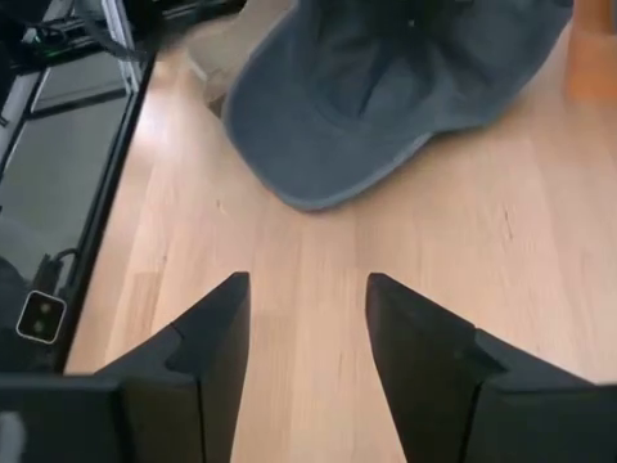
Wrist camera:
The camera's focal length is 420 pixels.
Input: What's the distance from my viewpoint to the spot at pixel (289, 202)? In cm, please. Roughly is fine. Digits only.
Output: 38
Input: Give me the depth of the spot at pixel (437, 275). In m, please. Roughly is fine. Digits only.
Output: 0.32
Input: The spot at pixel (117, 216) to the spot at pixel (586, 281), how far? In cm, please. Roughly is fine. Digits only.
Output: 43
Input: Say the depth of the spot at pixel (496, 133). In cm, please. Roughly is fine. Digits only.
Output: 36
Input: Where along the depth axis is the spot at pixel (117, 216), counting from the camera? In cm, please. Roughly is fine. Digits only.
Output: 45
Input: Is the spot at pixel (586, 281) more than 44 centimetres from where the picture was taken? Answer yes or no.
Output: no
